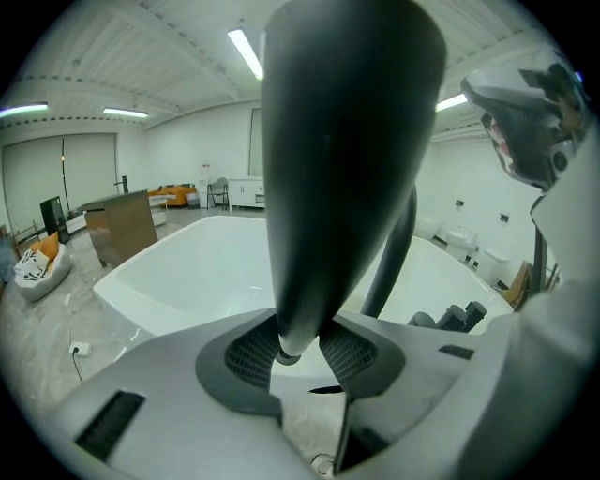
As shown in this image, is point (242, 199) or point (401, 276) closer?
point (401, 276)

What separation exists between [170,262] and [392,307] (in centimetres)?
132.9

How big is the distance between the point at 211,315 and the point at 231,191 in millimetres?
3070

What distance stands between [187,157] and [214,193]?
64.19 inches

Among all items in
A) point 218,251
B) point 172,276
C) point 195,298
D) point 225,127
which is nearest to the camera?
point 172,276

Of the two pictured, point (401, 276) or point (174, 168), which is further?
point (174, 168)

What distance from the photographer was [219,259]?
780 mm

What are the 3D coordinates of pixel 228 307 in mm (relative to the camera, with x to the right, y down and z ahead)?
(-401, 381, 709)

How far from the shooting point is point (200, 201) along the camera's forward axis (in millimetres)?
3253

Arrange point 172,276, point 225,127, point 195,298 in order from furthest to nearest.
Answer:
point 225,127 > point 195,298 > point 172,276

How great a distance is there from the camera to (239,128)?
2.900 metres

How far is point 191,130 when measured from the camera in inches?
110.04

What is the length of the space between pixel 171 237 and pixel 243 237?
395mm

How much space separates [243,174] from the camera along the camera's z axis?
337.3cm

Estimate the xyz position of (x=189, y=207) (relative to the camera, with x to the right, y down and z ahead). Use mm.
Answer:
(-2895, -869, 3170)

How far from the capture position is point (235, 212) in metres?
3.146

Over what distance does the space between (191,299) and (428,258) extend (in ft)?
4.605

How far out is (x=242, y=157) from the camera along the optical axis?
3202mm

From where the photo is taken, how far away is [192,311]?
0.539 meters

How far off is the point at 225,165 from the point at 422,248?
4.249 metres

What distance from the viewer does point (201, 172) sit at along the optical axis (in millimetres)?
3049

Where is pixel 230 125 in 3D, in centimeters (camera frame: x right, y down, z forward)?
(-177.8, -296.5, 284.3)

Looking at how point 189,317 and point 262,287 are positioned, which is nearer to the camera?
point 189,317
